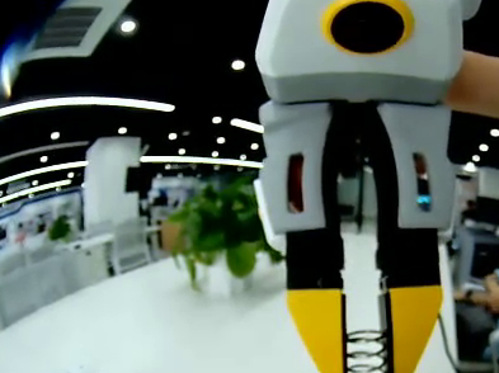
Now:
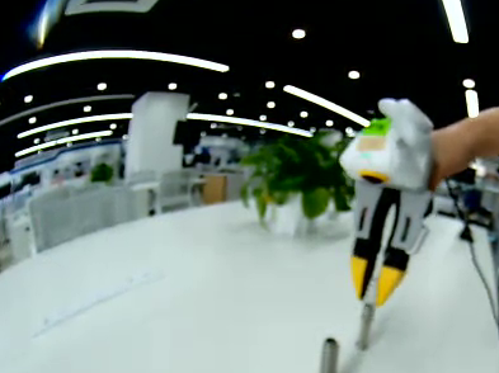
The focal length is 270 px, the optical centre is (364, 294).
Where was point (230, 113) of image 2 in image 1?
[182, 153]
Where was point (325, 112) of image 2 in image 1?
hidden
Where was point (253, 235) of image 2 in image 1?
[189, 300]
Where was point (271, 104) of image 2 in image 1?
[221, 140]
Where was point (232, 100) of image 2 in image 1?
[183, 139]
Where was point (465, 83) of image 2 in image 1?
hidden
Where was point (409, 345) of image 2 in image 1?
out of view
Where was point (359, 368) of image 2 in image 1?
out of view
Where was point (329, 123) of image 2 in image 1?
hidden
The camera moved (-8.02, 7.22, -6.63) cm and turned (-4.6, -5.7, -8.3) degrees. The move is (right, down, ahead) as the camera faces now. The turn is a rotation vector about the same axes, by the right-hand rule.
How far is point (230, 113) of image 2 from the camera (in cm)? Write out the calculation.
Same point in image 1: (182, 153)
Lens distortion: too large to triangulate
Depth ≈ 429.2 cm
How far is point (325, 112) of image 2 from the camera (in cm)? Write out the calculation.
Same point in image 1: hidden, so can't triangulate
Depth ≈ 499.8 cm
